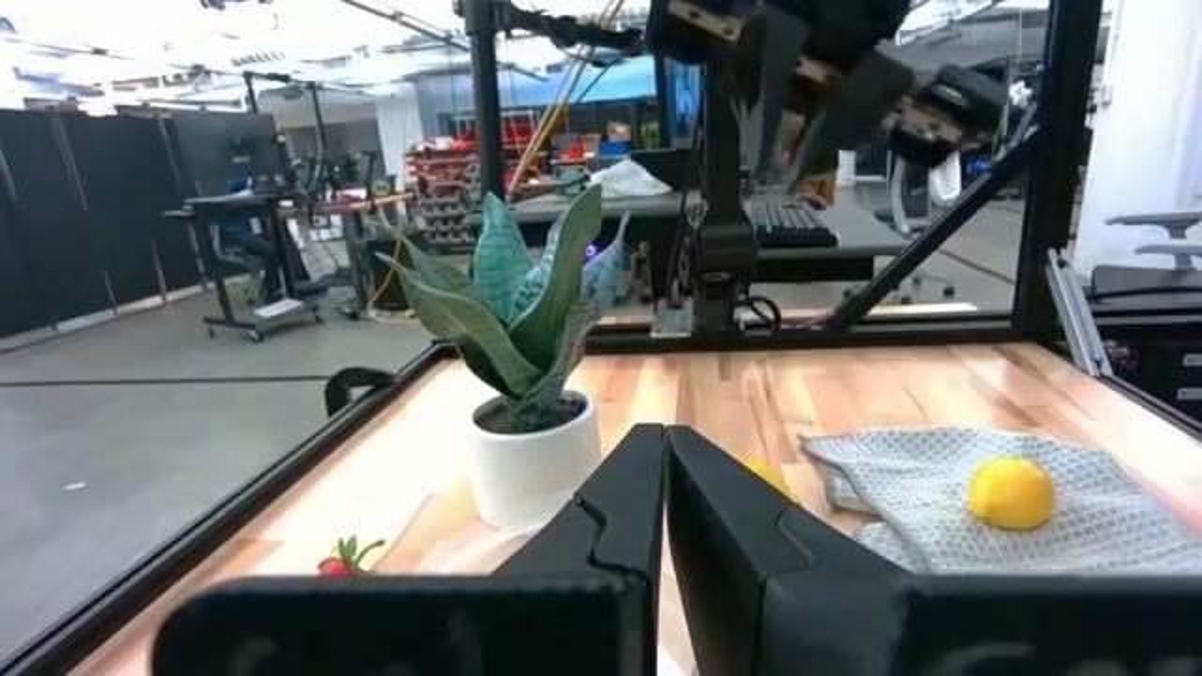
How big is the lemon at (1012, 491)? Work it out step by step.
Real span ~ 4.0 cm
Opposite edges: (1012, 459), (1012, 528)
Apparent span = 528 - 459 = 69 px
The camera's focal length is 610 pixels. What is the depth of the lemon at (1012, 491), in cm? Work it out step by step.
Distance from the camera = focal length * real span / apparent span = 610 * 4.0 / 69 = 35.4 cm
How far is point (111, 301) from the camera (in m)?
3.94
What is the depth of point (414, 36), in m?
4.56
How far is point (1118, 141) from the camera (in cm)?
295.6
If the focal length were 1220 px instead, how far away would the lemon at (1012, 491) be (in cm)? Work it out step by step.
Distance from the camera = focal length * real span / apparent span = 1220 * 4.0 / 69 = 70.7 cm
